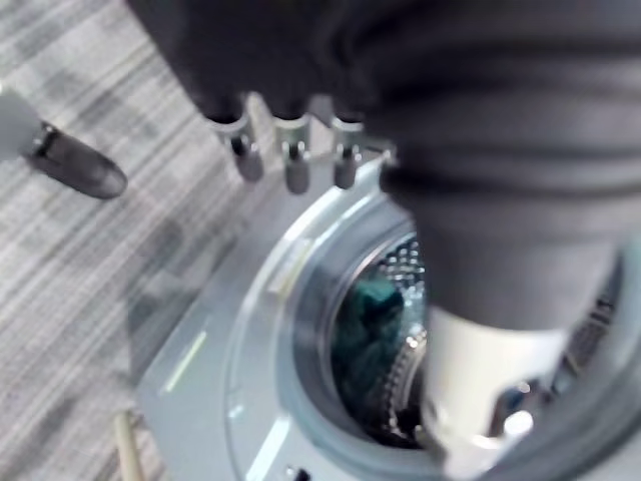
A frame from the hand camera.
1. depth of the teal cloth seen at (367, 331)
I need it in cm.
~46.8 cm
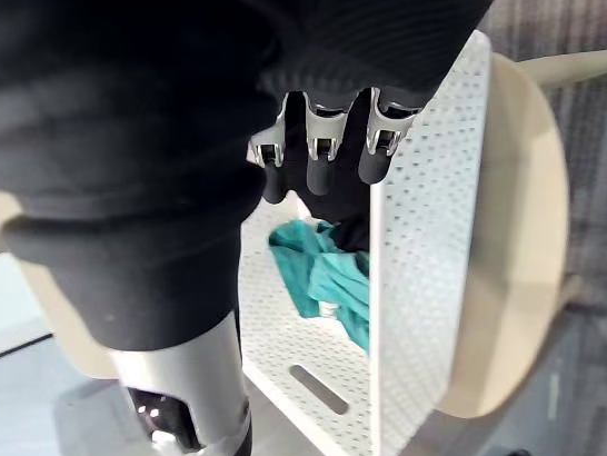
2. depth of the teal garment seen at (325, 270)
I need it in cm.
~38.8 cm
